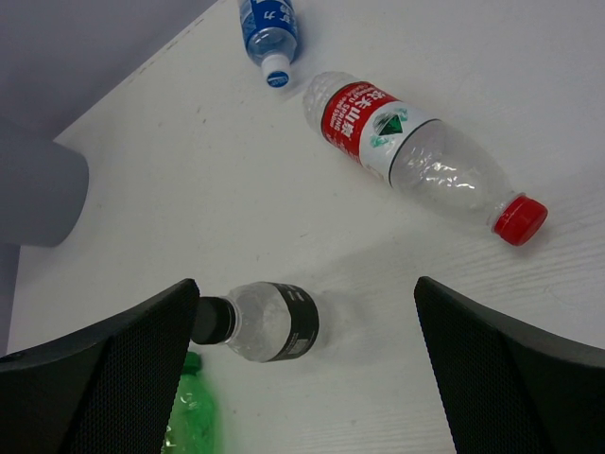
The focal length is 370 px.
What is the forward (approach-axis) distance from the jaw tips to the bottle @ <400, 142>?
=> About 14.7 cm.
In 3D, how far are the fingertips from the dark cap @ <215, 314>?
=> About 11.5 cm.
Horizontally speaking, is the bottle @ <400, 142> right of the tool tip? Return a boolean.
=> True
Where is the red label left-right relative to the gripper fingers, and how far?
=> 3.2 cm right.
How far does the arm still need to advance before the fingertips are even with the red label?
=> About 19.3 cm.
